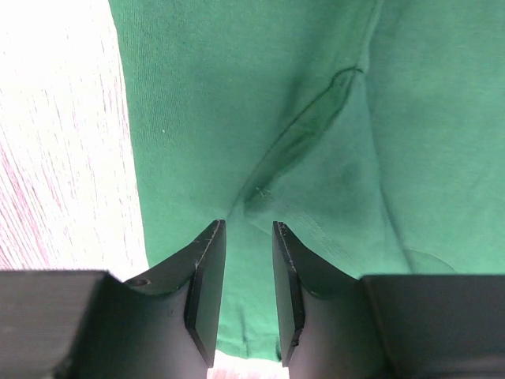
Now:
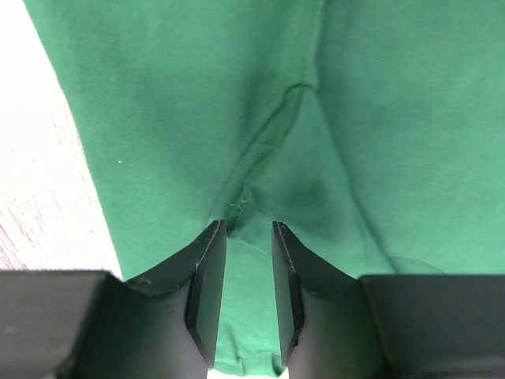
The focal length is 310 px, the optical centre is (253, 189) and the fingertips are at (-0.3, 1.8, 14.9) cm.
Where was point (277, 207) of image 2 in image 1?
[305, 191]
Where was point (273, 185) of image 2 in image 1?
[307, 166]
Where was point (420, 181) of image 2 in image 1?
[443, 177]
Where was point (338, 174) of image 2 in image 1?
[371, 162]
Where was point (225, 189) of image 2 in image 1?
[258, 170]
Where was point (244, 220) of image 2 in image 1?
[269, 204]
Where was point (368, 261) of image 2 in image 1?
[386, 250]
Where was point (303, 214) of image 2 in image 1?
[330, 199]
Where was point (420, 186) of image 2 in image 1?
[443, 182]
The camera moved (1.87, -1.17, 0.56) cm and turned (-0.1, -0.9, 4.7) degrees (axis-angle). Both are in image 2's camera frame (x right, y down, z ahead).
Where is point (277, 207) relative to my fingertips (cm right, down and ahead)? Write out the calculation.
Match in image 1: (305, 191)
Lens distortion: small
Corrected for the turn = (305, 191) rotated by (0.1, 0.9, -4.7) degrees = (310, 186)
Parallax in x = 310 - 277 = 33 px
Pixels from centre = 310 - 253 = 57 px
Depth = (focal length · move right - pixels from centre · move ahead) / parallax = (310 · 1.87 - 57 · 0.56) / 33 = (579.7 - 31.92) / 33 = 547.78 / 33 = 16.6 cm
Right of the camera = (x - centre x) · depth / focal length = (277 - 253) · 16.6 / 310 = 1.3 cm
Down from the camera = (y - centre y) · depth / focal length = (207 - 189) · 16.6 / 310 = 1.0 cm
From the fingertips = (right, down, depth) - fingertips = (1.3, 1.0, 16.6) - (-0.3, 1.8, 14.9) = (1.6, -0.8, 1.7) cm
Between the fingers? no
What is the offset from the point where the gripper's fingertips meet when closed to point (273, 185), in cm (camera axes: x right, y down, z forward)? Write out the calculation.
Match in image 1: (307, 166)
Lens distortion: small
Corrected for the turn = (307, 166) rotated by (0.1, 0.9, -4.7) degrees = (310, 161)
Parallax in x = 310 - 273 = 37 px
Pixels from centre = 310 - 253 = 57 px
Depth = (focal length · move right - pixels from centre · move ahead) / parallax = (310 · 1.87 - 57 · 0.56) / 37 = (579.7 - 31.92) / 37 = 547.78 / 37 = 14.8 cm
Right of the camera = (x - centre x) · depth / focal length = (273 - 253) · 14.8 / 310 = 1.0 cm
Down from the camera = (y - centre y) · depth / focal length = (185 - 189) · 14.8 / 310 = -0.2 cm
From the fingertips = (right, down, depth) - fingertips = (1.0, -0.2, 14.8) - (-0.3, 1.8, 14.9) = (1.3, -2.0, -0.1) cm
Between the fingers? maybe
